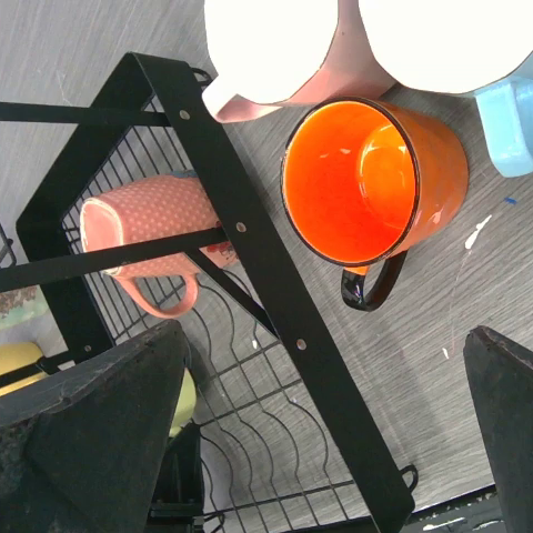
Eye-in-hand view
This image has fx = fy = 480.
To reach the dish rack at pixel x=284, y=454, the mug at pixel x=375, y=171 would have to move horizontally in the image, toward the left.
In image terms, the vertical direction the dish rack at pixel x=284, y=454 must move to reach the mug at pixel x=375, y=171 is up.
